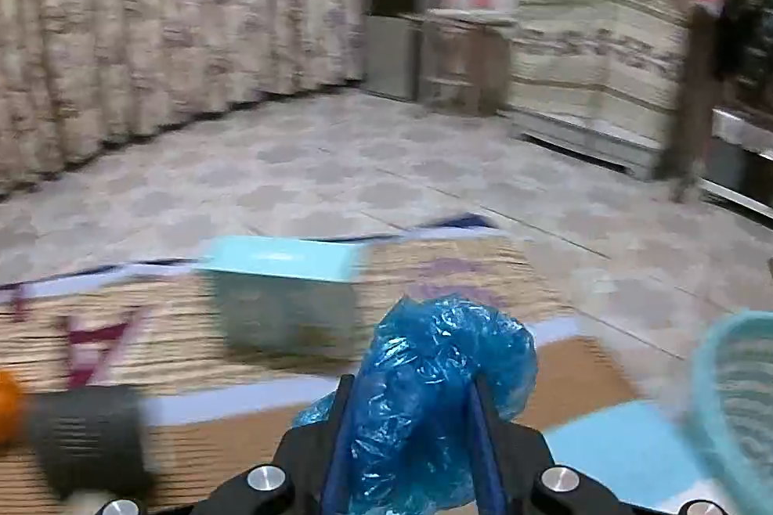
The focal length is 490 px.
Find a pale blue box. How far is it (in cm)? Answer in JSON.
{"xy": [283, 293], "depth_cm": 31.3}
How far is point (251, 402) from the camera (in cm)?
30.1
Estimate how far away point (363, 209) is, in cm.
157.5
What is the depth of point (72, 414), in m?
0.203
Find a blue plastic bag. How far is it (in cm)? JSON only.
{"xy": [409, 448], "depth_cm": 10.5}
